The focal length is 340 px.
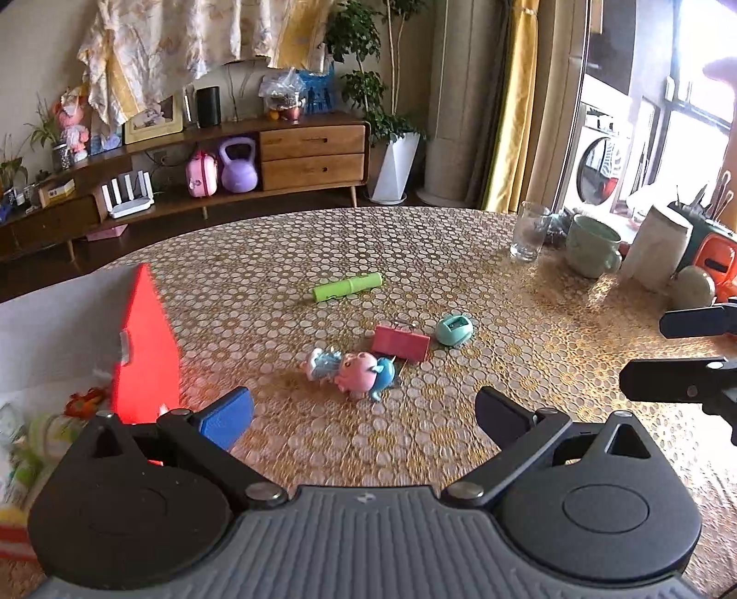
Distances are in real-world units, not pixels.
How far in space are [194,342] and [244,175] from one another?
1.334 meters

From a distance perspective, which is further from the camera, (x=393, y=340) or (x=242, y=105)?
(x=242, y=105)

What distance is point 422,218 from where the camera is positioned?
569 millimetres

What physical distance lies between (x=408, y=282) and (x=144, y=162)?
170.4 cm

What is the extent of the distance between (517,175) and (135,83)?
6.479 feet

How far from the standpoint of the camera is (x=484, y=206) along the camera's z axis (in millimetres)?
1628

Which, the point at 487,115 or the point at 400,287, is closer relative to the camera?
the point at 400,287

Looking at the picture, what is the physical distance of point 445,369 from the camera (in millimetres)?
310

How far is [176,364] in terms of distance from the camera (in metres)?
0.277

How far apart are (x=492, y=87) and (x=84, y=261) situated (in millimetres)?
2213

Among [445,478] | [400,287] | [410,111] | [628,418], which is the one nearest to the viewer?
[628,418]

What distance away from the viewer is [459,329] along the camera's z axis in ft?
1.059

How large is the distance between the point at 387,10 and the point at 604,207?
1815mm

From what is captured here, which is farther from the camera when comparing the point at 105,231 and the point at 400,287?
the point at 105,231

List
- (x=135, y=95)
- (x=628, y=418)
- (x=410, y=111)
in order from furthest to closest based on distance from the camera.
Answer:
1. (x=410, y=111)
2. (x=135, y=95)
3. (x=628, y=418)

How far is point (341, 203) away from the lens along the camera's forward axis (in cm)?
177.2

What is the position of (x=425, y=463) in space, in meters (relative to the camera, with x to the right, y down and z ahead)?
(0.045, 0.116, 0.235)

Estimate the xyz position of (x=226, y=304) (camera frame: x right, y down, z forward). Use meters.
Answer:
(-0.157, -0.003, 0.370)

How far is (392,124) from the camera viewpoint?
151.1 centimetres

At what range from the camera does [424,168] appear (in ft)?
6.077

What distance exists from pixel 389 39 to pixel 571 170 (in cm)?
118.1

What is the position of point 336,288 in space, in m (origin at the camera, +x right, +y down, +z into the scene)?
(-0.031, -0.020, 0.377)

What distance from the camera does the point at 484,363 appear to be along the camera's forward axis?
0.317 meters
